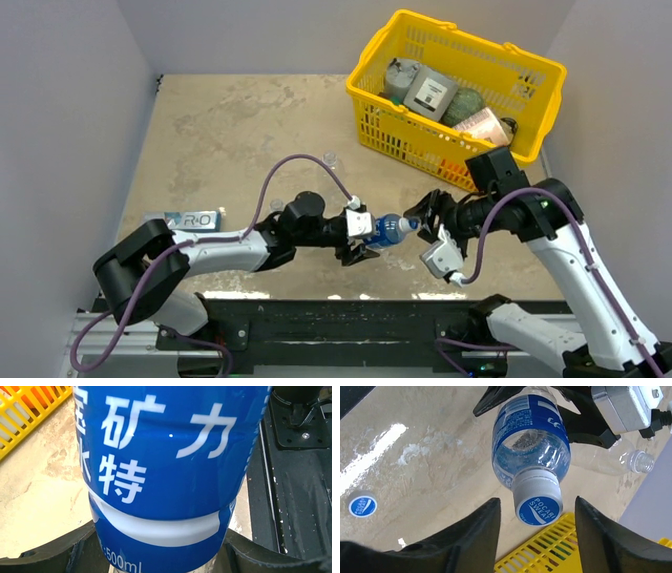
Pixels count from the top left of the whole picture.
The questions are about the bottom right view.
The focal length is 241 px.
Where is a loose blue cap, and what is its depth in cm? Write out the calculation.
Pixel: (363, 505)
Endpoints: (362, 491), (362, 517)
Size in the image = 517 − 491 = 26 px
Actual size ≈ 3.3 cm
Depth = focal length × actual size ÷ size in the image = 241 × 3.3 ÷ 26 = 30.6 cm
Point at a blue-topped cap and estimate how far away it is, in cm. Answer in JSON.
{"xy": [537, 505], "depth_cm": 14.5}
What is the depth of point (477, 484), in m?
0.41
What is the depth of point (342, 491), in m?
0.29
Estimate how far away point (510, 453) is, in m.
0.18
